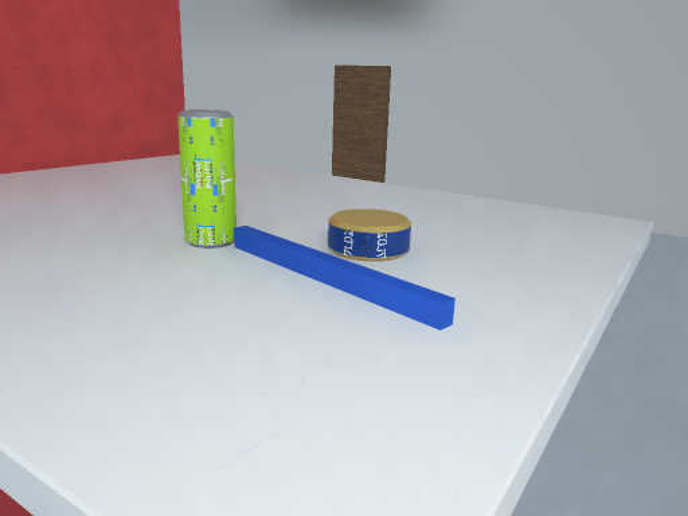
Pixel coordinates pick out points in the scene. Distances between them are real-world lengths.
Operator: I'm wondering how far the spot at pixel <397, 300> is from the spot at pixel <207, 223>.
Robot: ~23 centimetres
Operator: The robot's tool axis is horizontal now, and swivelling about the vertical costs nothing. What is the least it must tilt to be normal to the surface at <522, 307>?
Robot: ~90°
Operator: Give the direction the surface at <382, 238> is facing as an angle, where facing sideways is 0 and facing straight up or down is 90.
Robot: ~2°
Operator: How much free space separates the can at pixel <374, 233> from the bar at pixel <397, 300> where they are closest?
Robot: ~5 centimetres
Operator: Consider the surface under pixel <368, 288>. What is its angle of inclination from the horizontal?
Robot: ~90°
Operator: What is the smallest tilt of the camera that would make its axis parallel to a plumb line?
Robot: ~72°
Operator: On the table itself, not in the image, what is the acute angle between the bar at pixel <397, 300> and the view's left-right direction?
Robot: ~46°
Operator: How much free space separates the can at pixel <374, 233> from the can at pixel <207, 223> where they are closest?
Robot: ~10 centimetres
